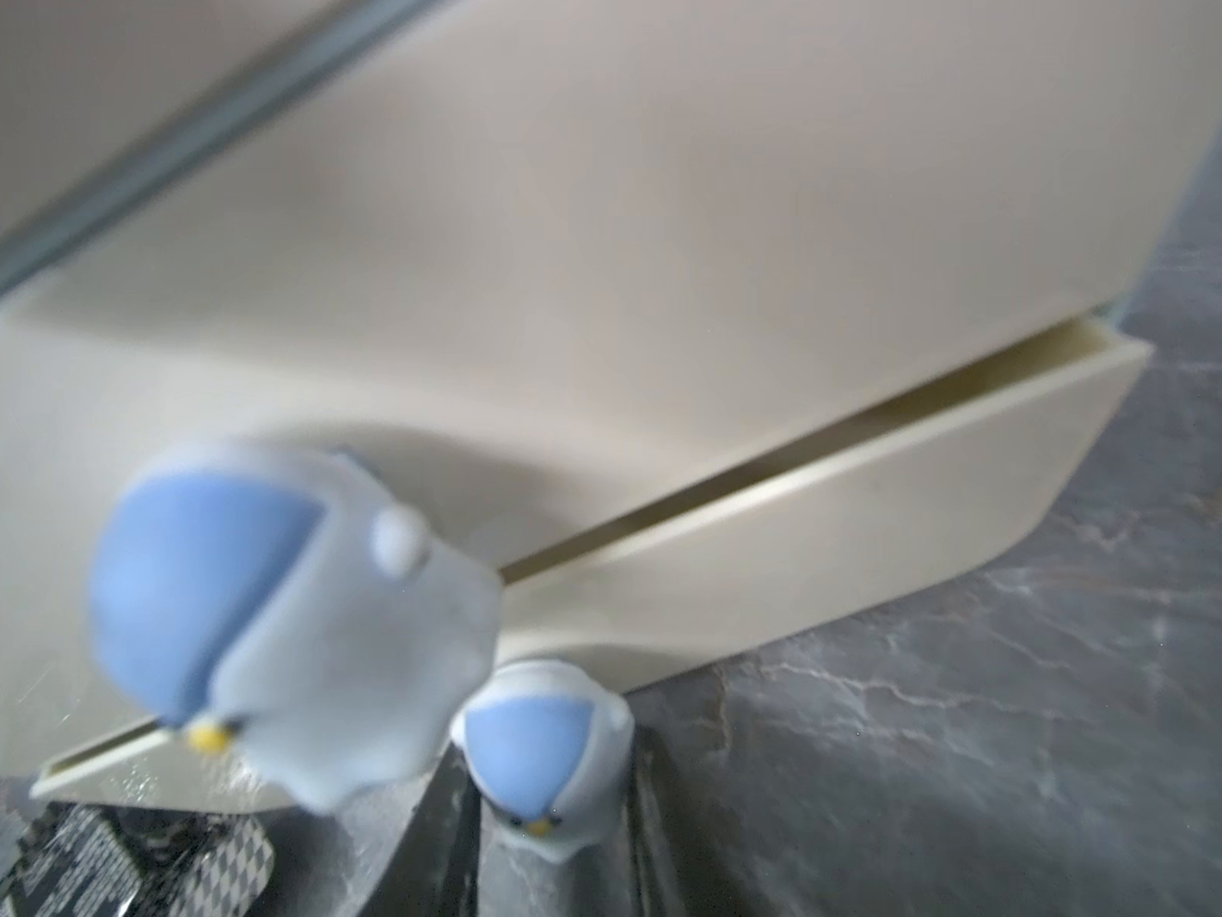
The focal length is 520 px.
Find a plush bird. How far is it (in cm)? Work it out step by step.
Pixel: (545, 729)
Edge pixels: (481, 792), (630, 711)
Span in pixels = √((630 − 481)² + (792 − 711)²) = 170 px
Actual span ≈ 2.6 cm
Depth = focal length × actual span / span in pixels = 520 × 2.6 / 170 = 8.0 cm
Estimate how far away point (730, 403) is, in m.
0.058
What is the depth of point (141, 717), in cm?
8.5
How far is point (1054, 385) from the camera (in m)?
0.061
